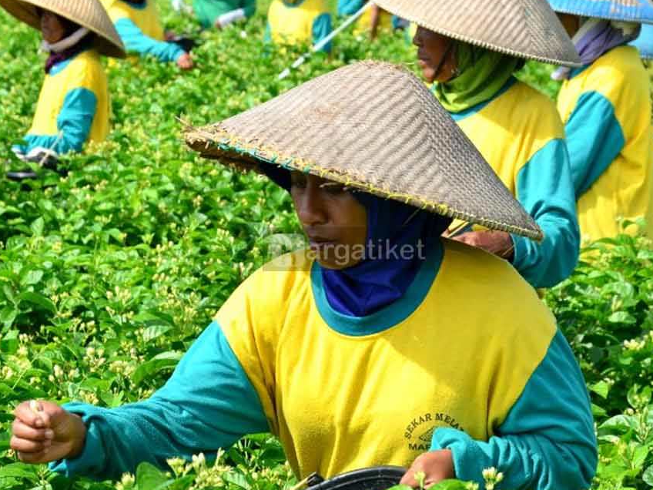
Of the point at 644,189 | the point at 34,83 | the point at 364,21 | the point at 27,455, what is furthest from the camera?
the point at 364,21

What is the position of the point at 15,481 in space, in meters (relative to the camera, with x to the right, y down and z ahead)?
(-0.62, 0.47, 4.95)

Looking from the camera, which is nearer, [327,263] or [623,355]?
[327,263]

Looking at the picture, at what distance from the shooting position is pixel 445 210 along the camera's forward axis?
4.25m

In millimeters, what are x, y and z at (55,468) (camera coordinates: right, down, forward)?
(-481, 396, 4406)

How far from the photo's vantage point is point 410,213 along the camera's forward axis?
456 centimetres

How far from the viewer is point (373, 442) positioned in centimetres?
458

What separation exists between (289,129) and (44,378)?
2.23 m

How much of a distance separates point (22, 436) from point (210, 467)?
640mm

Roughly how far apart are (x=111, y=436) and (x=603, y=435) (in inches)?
82.2

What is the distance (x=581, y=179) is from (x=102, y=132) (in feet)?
13.0

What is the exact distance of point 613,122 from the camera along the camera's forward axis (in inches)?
336

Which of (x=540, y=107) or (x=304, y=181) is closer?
(x=304, y=181)

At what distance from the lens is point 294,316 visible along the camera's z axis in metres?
4.60

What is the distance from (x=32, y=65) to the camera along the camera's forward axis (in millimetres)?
18054

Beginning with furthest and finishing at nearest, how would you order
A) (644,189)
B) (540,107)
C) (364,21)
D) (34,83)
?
1. (364,21)
2. (34,83)
3. (644,189)
4. (540,107)

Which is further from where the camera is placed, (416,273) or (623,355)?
(623,355)

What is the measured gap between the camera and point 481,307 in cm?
445

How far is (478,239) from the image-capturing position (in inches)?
227

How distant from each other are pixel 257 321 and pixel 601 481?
1.14m

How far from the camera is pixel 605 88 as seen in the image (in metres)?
8.52

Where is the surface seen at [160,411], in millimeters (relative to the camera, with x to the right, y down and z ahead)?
(-312, 314, 4666)

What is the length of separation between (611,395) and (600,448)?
1.47 metres
